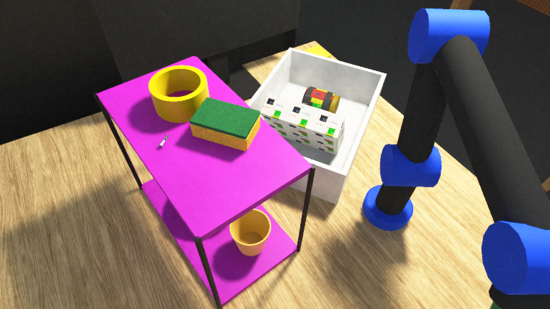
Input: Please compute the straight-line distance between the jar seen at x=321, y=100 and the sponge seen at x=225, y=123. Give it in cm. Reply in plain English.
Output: Straight-line distance, the jar seen at x=321, y=100 to the sponge seen at x=225, y=123: 50.4 centimeters.
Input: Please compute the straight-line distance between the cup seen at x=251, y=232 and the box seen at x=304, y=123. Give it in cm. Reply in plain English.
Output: Straight-line distance, the cup seen at x=251, y=232 to the box seen at x=304, y=123: 27.7 centimeters.
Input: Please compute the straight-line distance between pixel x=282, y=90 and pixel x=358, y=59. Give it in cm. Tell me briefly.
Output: Straight-line distance, pixel x=282, y=90 to pixel x=358, y=59: 188.8 centimeters.
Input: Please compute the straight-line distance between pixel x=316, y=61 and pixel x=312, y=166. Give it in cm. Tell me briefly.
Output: Straight-line distance, pixel x=316, y=61 to pixel x=312, y=166: 59.9 centimeters.
